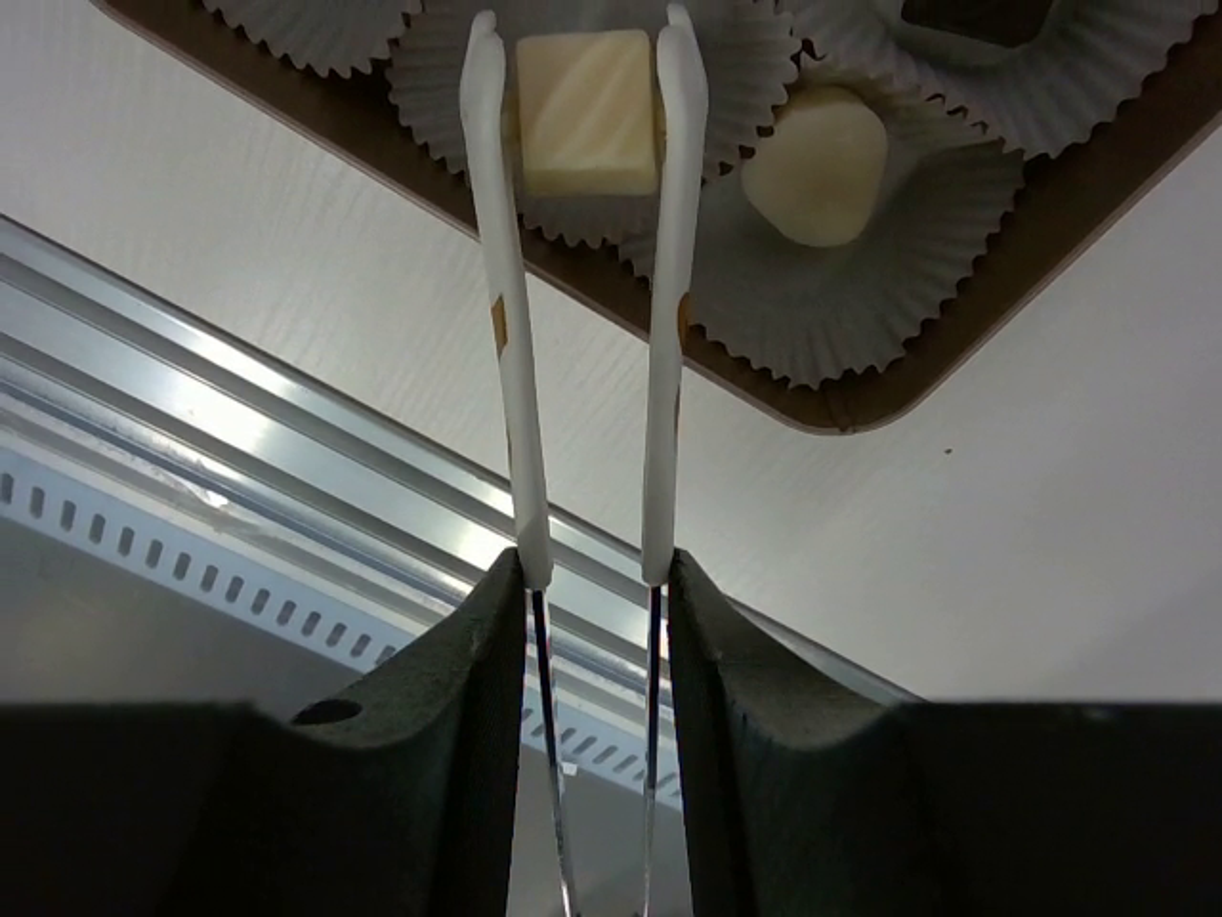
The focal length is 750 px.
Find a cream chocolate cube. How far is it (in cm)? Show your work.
Location: (583, 85)
Edges: (520, 119), (654, 112)
Apparent size = √((654 − 520)² + (119 − 112)²) = 134 px
Actual size ≈ 2.3 cm
Depth = focal length × actual size / apparent size = 750 × 2.3 / 134 = 12.9 cm
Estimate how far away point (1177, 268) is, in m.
0.188
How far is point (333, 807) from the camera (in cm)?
4.4
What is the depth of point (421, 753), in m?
0.054
